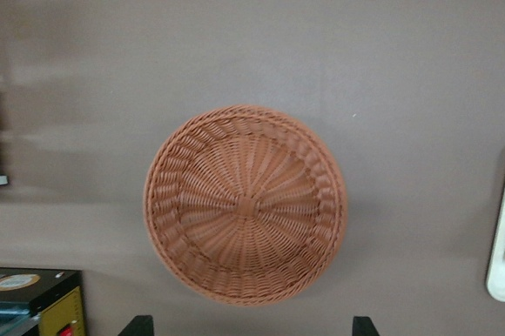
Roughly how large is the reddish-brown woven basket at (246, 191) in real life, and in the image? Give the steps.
Real span ≈ 29.0 cm
Opposite edges: (173, 133), (317, 276)
Span in the image = √((317 − 173)² + (276 − 133)²) = 203 px
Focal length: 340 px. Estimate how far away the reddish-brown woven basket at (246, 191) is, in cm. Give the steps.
Distance from the camera = focal length × real span ÷ span in the image = 340 × 29.0 ÷ 203 = 48.6 cm
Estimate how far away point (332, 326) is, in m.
0.58
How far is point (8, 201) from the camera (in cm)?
54.8
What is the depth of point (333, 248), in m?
0.49
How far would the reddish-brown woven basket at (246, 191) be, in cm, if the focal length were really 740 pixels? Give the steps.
Distance from the camera = focal length × real span ÷ span in the image = 740 × 29.0 ÷ 203 = 105.7 cm
